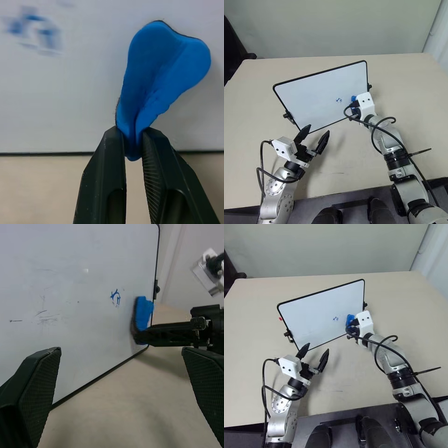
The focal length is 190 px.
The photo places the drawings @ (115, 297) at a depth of 21.3 cm.
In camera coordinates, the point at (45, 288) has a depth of 13.4 cm.
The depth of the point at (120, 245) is 20.0 cm.
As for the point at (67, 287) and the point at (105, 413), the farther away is the point at (105, 413).
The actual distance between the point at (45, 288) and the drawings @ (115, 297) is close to 9.6 cm.
